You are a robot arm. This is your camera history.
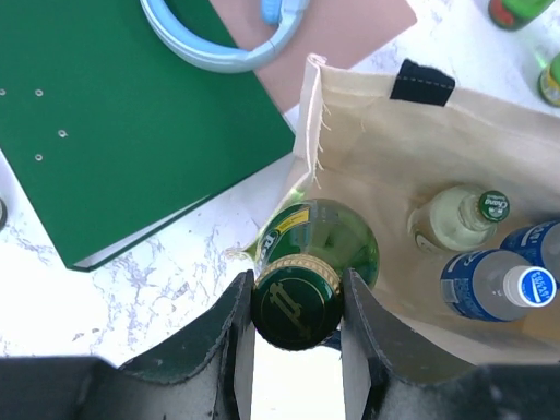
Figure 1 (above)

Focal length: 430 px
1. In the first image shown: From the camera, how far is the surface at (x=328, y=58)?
548 millimetres
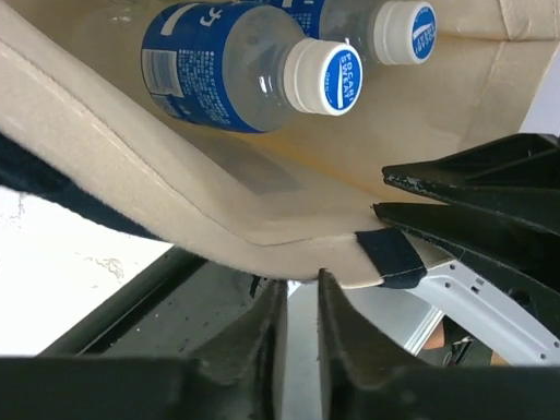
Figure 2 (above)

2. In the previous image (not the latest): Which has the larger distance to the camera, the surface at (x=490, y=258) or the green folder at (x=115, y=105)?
the green folder at (x=115, y=105)
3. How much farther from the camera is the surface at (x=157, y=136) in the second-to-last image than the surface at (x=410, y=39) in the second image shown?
278 millimetres
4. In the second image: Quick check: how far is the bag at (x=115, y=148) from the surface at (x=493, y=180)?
163 millimetres
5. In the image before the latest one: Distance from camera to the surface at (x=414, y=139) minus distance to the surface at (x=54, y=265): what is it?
-136 millimetres
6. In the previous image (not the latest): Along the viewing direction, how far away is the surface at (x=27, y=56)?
484 millimetres
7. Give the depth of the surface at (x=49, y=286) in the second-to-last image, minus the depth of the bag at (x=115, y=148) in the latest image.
391 millimetres
